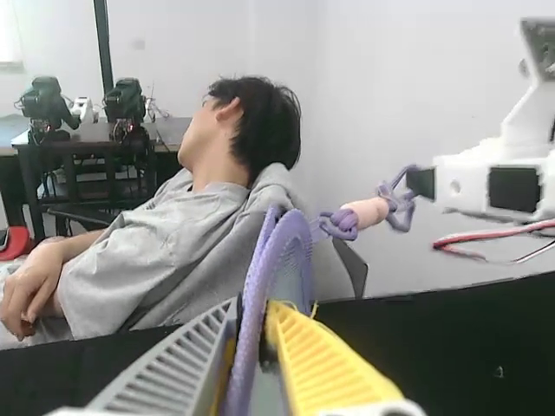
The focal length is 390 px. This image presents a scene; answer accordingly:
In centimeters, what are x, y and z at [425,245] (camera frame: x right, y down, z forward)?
(44.0, 11.6, 110.7)

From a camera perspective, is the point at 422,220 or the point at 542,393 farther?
the point at 422,220

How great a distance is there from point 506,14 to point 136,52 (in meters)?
1.695

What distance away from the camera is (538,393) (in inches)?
19.48

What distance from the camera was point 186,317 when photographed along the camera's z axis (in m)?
0.583

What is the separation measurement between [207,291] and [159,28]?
68.94 inches

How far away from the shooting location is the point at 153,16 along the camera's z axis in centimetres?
193.5

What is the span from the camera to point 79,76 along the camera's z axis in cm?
203.5

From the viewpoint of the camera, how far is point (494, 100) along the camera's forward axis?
0.821 meters

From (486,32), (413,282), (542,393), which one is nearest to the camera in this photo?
(542,393)

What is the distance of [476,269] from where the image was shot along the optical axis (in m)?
0.925

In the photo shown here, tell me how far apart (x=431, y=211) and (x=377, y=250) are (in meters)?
0.328

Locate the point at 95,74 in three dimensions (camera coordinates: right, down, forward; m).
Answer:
(-0.887, -0.670, 2.041)

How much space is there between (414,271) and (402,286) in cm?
8.4

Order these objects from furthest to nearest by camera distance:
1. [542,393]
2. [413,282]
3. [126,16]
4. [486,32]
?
1. [126,16]
2. [413,282]
3. [486,32]
4. [542,393]

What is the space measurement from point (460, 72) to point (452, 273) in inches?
19.21

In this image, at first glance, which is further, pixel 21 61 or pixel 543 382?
pixel 21 61

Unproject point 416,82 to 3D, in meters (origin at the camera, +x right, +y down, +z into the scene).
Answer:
(0.396, -0.324, 1.057)

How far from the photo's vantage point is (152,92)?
6.700 feet

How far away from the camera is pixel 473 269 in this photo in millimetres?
931

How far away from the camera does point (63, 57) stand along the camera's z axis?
200.1 cm

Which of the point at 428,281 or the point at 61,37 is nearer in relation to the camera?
the point at 428,281

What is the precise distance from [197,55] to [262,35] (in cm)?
34.6
